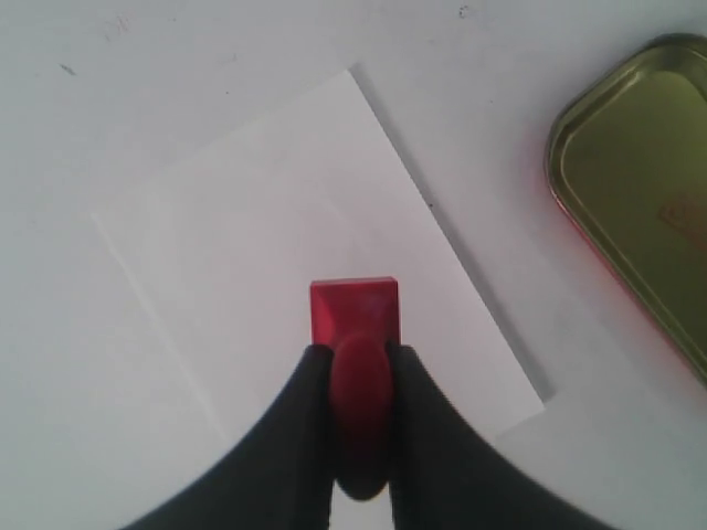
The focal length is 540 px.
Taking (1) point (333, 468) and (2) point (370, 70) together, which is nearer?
(1) point (333, 468)

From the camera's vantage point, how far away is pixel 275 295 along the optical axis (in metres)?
0.20

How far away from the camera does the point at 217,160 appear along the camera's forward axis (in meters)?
0.20

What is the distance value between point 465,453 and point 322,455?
0.03m

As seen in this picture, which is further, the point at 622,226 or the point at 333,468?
the point at 622,226

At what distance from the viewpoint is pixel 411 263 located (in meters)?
0.20

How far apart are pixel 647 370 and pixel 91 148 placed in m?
0.22

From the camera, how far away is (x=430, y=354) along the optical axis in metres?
0.20

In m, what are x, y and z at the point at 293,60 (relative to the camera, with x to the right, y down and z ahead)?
(-0.022, -0.067, 0.202)

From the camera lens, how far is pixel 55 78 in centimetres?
19.8

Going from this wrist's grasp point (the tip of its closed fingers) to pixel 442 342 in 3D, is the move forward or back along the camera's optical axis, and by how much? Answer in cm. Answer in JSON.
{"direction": "forward", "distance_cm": 7.9}

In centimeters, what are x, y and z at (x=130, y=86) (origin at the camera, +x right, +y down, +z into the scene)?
(-8.0, -5.6, 19.9)

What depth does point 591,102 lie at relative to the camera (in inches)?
7.93

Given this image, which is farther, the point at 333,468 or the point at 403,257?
the point at 403,257

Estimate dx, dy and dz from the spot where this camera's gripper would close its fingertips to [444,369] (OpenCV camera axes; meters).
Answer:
(0.032, 0.015, 0.078)

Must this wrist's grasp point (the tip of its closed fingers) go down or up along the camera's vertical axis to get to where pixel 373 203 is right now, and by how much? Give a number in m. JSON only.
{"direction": "up", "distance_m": 0.045}

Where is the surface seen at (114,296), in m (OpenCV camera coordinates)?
(-0.084, 0.020, 0.194)

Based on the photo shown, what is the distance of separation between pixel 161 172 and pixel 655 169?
18.1cm

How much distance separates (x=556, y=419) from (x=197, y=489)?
0.17 metres

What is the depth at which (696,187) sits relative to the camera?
0.20m

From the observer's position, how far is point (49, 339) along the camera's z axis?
19.3cm

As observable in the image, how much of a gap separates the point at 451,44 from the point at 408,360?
139mm

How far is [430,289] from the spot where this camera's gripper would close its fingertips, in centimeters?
8.5

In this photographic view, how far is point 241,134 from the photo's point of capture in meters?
0.20

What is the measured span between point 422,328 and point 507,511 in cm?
13.7
